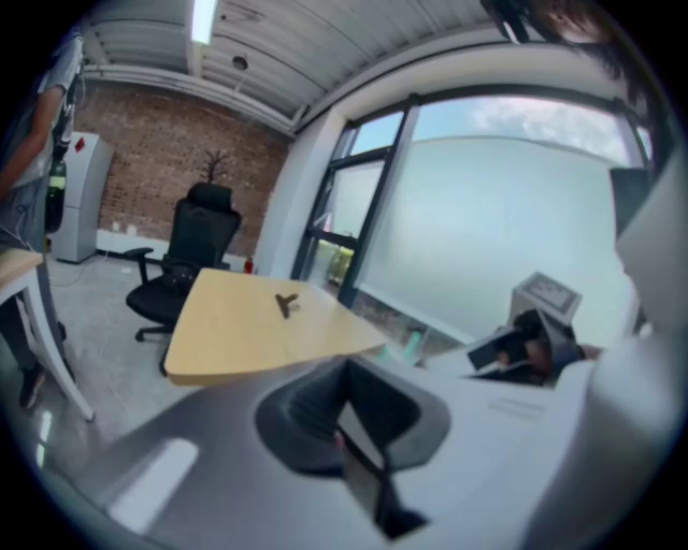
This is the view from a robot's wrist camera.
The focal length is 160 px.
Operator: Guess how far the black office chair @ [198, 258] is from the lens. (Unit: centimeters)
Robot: The depth is 92.9 cm.
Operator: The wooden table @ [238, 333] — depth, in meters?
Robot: Looks like 0.345 m.
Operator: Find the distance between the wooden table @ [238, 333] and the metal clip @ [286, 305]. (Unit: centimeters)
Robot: Best guess: 21.5 cm.
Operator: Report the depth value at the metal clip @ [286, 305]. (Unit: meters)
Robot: Estimated at 0.549 m.
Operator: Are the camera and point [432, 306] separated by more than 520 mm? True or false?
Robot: True.
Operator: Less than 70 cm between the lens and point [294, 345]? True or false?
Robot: True.
